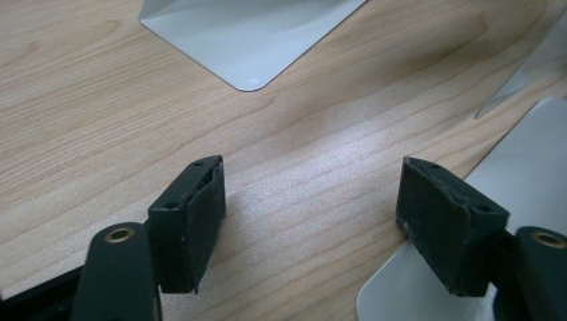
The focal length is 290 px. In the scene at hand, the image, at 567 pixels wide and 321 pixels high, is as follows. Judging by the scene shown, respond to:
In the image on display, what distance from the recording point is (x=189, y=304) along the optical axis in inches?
3.59

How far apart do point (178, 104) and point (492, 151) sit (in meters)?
0.137

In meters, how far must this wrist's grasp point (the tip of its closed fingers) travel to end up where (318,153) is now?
0.013

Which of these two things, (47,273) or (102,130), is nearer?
(47,273)

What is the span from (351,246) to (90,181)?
0.102 metres

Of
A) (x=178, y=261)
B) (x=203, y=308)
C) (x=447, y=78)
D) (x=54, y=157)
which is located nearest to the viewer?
(x=178, y=261)

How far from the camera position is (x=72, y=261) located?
0.097 m

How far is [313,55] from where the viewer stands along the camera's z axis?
0.485 ft

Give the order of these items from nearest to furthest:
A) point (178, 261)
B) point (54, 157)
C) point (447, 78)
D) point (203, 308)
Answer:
1. point (178, 261)
2. point (203, 308)
3. point (54, 157)
4. point (447, 78)

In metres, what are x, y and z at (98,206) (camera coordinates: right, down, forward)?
(-0.069, 0.017, 0.107)

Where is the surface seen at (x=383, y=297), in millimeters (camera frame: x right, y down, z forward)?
(32, 44, 92)

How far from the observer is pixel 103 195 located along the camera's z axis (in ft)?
0.358

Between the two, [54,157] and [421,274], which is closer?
[421,274]

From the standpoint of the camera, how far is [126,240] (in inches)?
2.41

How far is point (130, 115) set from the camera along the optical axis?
5.05 inches

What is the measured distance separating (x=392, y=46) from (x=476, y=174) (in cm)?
7.8

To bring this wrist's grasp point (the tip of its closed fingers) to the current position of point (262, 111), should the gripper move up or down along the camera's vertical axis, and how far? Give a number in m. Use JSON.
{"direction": "up", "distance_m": 0.029}

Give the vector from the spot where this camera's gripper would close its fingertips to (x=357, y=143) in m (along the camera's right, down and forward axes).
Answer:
(0.021, -0.015, 0.008)

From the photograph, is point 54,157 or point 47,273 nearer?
point 47,273

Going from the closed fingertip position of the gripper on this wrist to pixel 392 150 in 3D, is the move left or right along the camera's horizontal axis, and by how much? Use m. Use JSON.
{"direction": "right", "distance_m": 0.035}

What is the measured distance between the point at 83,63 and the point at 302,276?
0.146 metres

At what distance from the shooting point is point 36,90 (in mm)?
136

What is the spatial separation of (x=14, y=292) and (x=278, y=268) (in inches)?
3.34

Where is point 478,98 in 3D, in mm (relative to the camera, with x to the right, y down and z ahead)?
(90, -29, 134)

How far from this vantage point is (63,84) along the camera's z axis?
137 mm

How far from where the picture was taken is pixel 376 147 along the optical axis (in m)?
0.120

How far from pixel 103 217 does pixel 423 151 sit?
0.415ft
